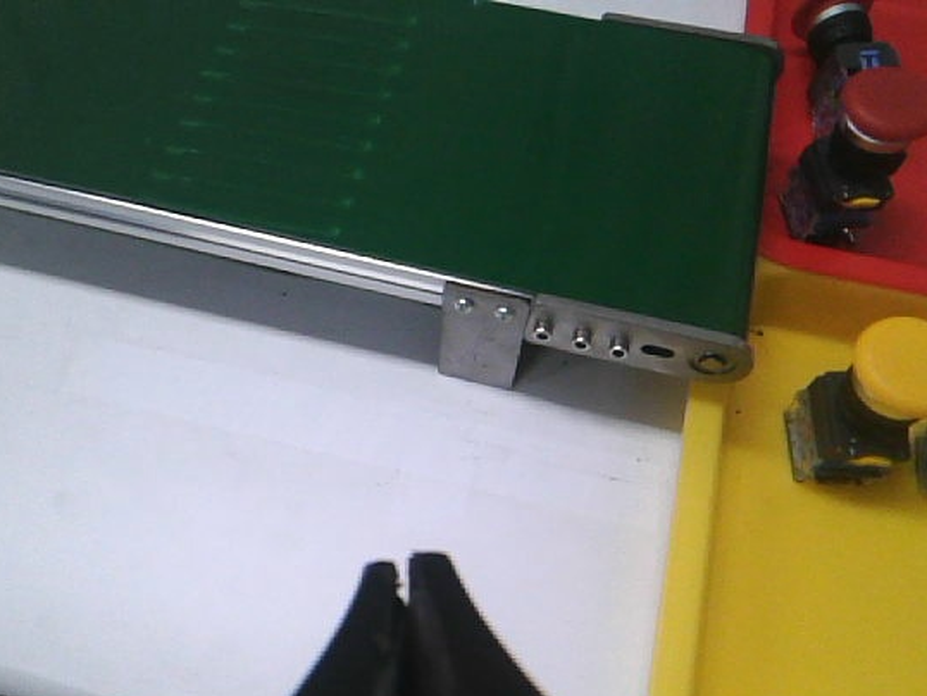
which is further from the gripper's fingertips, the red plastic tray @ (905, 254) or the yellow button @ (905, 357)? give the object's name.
The red plastic tray

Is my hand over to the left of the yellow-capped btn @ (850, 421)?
Yes

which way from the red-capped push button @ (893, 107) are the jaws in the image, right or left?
Left

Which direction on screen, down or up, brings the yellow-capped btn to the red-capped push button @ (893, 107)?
Up

